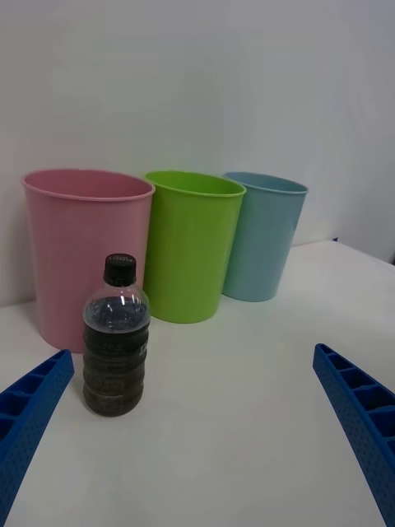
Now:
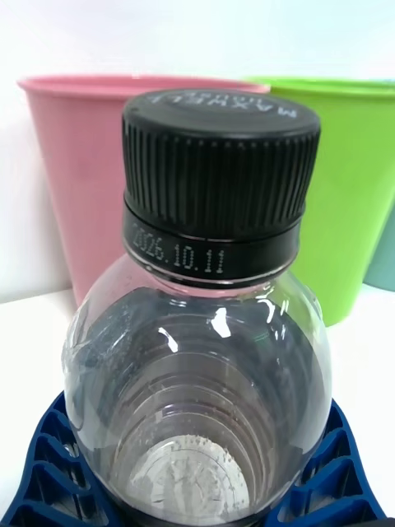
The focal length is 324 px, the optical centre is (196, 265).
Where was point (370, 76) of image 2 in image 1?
[224, 167]
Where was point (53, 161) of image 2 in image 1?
[35, 222]
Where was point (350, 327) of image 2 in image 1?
[211, 320]
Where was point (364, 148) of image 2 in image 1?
[202, 218]
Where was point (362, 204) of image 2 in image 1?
[206, 246]
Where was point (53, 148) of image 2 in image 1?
[36, 216]
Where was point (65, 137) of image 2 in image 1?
[45, 212]
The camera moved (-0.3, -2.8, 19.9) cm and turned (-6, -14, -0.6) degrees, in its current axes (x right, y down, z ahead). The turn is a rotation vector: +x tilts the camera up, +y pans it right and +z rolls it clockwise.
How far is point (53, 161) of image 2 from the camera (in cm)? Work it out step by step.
Match in image 1: (35, 222)
Lens distortion: small
Corrected for the turn = (35, 222) rotated by (6, 14, 0.6) degrees = (123, 191)
Disparity in x = 123 - 53 = 70 px
Pixels from centre = 123 - 196 = -73 px
Depth = (focal length * move right - pixels from centre * move ahead) / disparity = (324 * (-0.3) - (-73) * 19.9) / 70 = (-97.2 - (-1452.7)) / 70 = 1355.5 / 70 = 19.4 cm
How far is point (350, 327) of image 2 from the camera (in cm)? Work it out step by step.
Match in image 1: (211, 320)
Lens distortion: small
Corrected for the turn = (211, 320) rotated by (6, 14, 0.6) degrees = (292, 288)
Disparity in x = 292 - 350 = -58 px
Pixels from centre = 292 - 196 = 96 px
Depth = (focal length * move right - pixels from centre * move ahead) / disparity = (324 * (-0.3) - 96 * 19.9) / (-58) = (-97.2 - 1910.4) / (-58) = -2007.6 / (-58) = 34.6 cm
